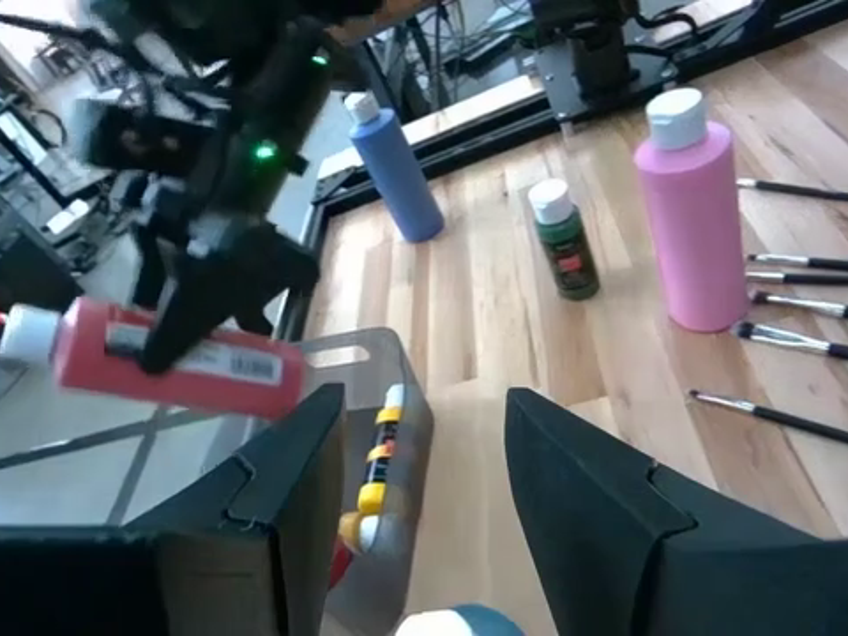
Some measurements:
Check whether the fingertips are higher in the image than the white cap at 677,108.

No.

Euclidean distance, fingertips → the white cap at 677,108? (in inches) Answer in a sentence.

Distance from the claw tips to the white cap at 677,108 is estimated at 10.9in.

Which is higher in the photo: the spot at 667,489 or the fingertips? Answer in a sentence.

In the photo, the fingertips appear higher than the spot at 667,489.

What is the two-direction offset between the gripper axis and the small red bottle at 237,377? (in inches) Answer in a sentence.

The in-plane displacement from the gripper axis to the small red bottle at 237,377 amounts to 3.6in left and 3.5in down.

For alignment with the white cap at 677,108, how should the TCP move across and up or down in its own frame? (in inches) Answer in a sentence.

The in-plane displacement from the gripper axis to the white cap at 677,108 amounts to 5.9in right and 2.3in up.

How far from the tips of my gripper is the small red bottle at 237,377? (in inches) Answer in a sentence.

From the end effector fingertips to the small red bottle at 237,377 it is 9.6in.

